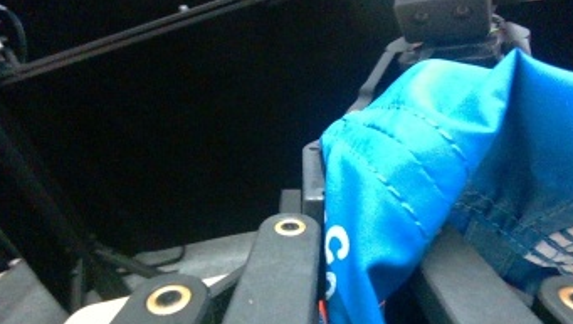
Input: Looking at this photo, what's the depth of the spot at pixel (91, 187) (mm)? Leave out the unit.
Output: 1433
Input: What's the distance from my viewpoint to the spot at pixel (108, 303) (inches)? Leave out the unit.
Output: 23.4
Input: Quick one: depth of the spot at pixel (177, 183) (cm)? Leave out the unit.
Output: 140.5
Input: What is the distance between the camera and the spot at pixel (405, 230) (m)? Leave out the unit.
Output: 0.064
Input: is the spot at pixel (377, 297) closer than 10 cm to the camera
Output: Yes
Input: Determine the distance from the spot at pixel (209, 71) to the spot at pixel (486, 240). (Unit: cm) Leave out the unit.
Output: 116.2
